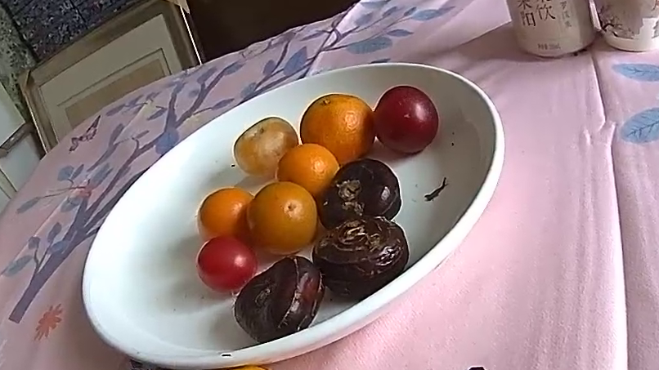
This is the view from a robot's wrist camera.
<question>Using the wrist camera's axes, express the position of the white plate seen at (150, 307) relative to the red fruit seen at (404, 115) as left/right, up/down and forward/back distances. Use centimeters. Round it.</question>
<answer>14 left, then 11 down, then 0 forward</answer>
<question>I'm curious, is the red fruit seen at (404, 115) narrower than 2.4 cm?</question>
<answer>No</answer>
